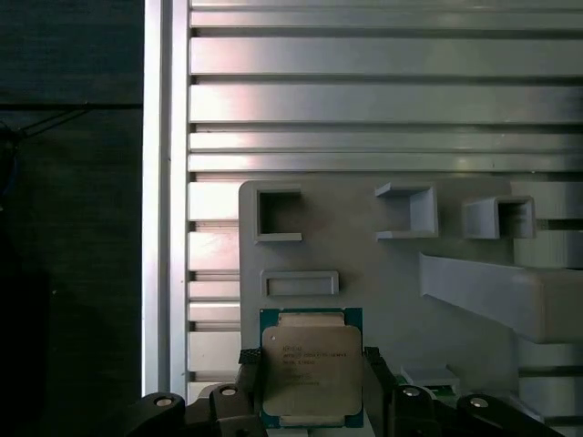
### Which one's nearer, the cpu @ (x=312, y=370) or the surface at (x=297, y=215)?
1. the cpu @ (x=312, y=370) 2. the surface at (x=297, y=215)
1.

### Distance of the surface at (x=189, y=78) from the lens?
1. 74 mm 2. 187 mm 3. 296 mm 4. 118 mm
3.

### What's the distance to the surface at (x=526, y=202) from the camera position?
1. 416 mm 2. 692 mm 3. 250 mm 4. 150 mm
3.

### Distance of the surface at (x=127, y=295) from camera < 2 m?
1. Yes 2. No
1.

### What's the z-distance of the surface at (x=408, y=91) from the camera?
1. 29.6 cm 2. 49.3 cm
1.

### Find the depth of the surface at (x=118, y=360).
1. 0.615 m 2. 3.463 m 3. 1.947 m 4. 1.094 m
4.

